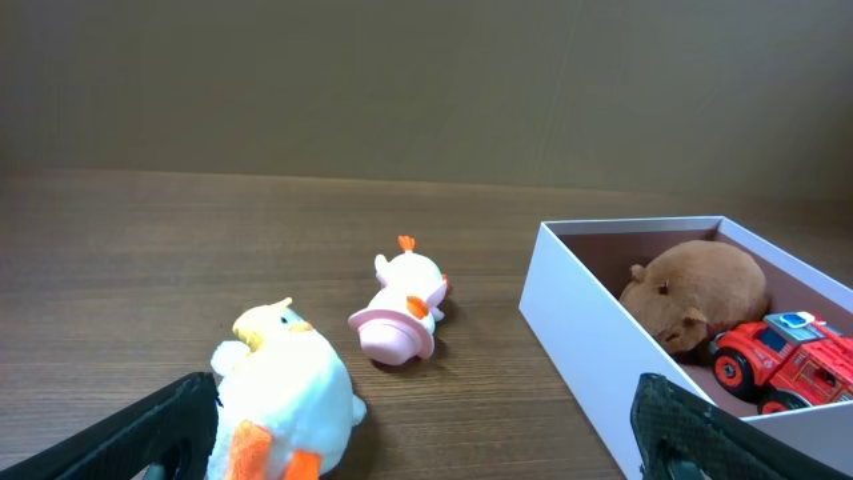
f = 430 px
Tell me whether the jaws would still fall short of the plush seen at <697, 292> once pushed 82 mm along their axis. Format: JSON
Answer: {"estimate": true}
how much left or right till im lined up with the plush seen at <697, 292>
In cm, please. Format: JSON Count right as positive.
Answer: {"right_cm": 20.0}
